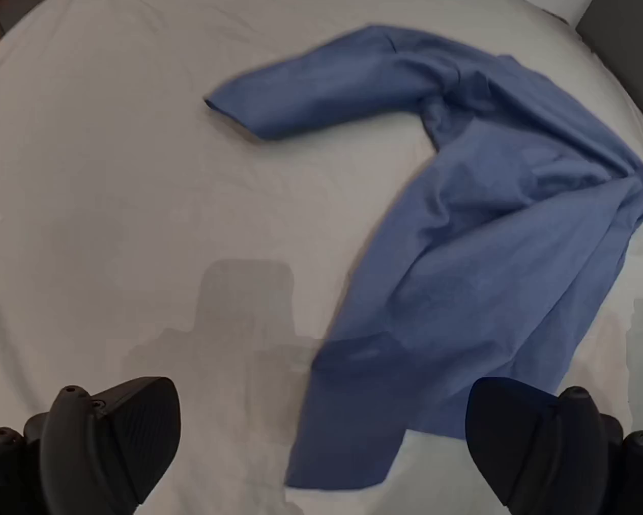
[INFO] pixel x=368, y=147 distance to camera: 21 cm
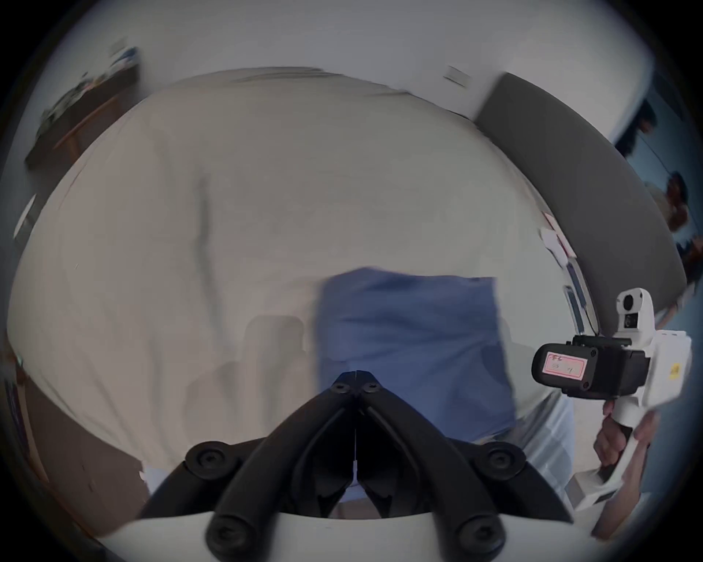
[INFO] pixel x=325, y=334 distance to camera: 19 cm
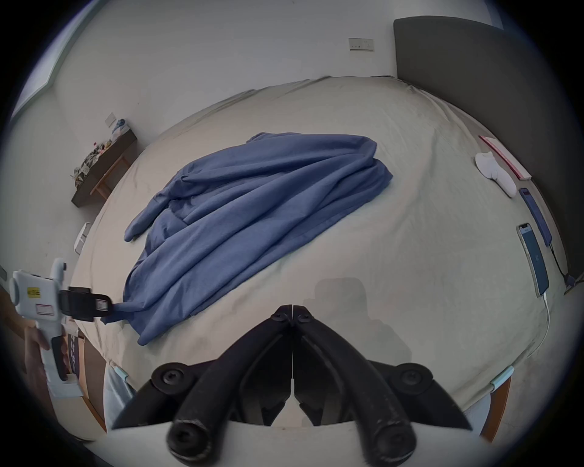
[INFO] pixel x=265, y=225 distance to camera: 22 cm
